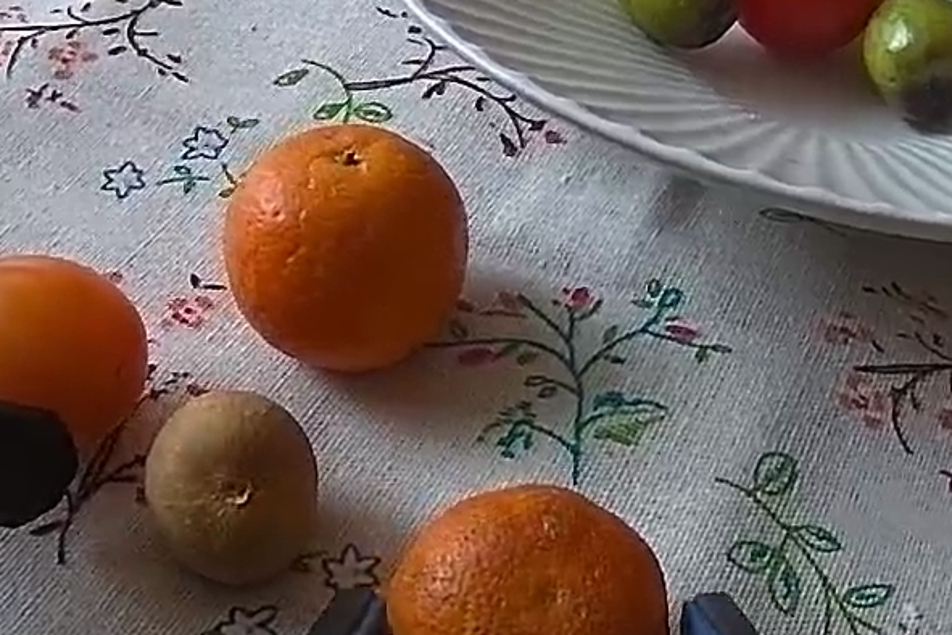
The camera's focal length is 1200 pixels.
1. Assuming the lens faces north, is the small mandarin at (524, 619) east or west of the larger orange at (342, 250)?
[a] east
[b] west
a
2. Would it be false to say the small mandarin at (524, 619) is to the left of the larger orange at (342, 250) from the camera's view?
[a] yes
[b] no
a
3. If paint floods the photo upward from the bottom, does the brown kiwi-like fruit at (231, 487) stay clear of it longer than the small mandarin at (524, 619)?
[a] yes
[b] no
a
